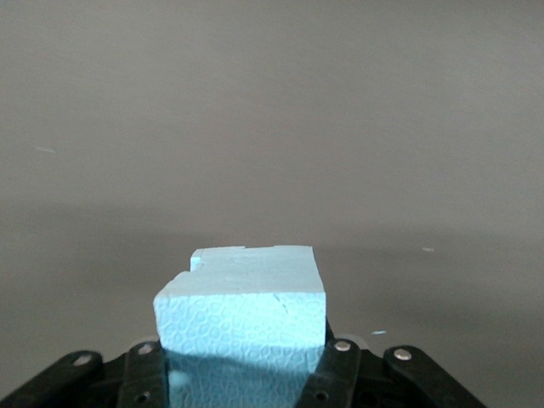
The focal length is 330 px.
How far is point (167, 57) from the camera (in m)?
0.329
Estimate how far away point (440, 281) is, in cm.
35.7
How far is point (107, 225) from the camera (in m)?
0.364
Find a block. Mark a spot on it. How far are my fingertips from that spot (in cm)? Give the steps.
Where the fingertips would meet: at (253, 332), depth ≈ 16.4 cm
Block: at (240, 318), depth ≈ 11.6 cm
Ahead = object depth - fingertip depth = 11.6 - 16.4 = -4.8 cm
Right of the fingertips ≈ -0.2 cm
Down from the fingertips ≈ -2.3 cm
Total distance = sqrt(ahead^2 + right^2 + down^2) = sqrt((-4.8)^2 + (-0.2)^2 + (-2.3)^2) = 5.3 cm
